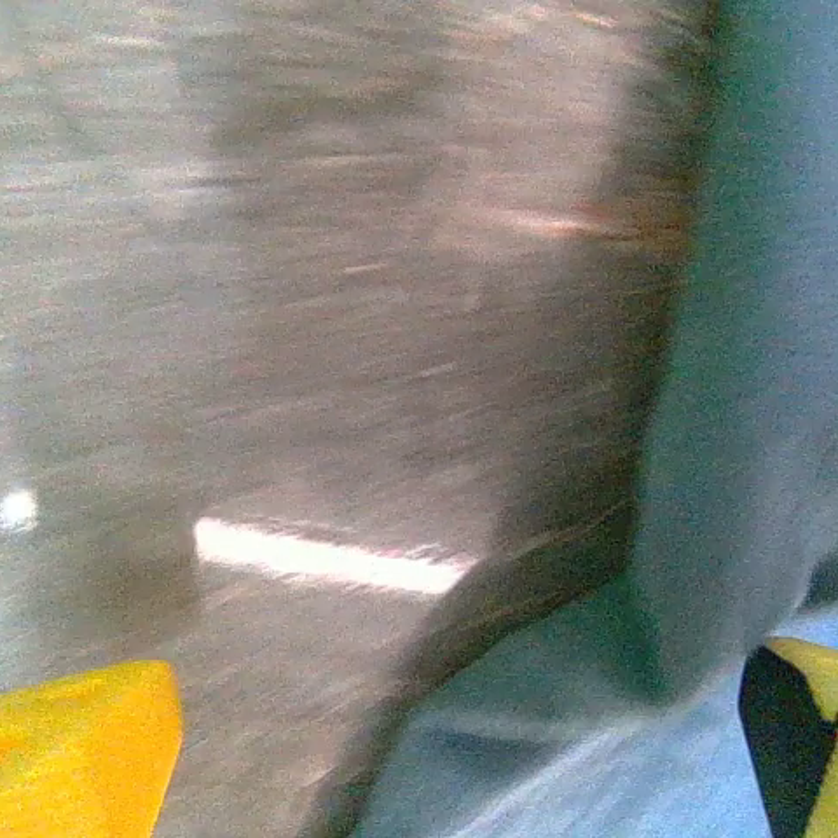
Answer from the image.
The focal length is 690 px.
Prompt: For alignment with the fabric near [828, 498], would you move the gripper left or right? Answer in a sentence.
Response: With the gripper as reference, the fabric near [828, 498] sits to the right.

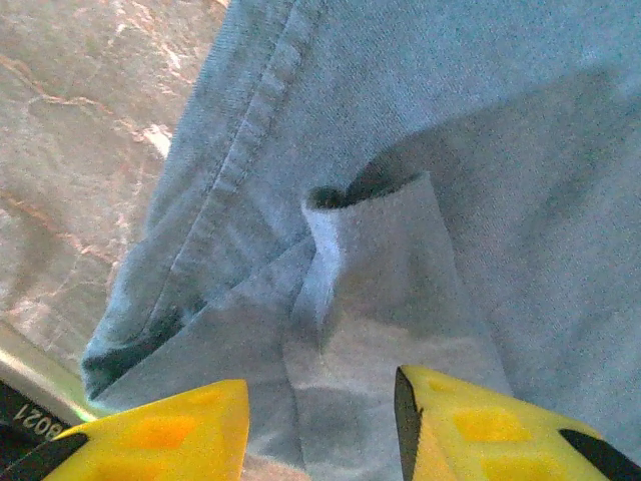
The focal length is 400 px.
Prompt: For alignment with the cloth near [399, 182], would you move the gripper left or right? Answer in a sentence.
Response: With the gripper as reference, the cloth near [399, 182] sits to the right.

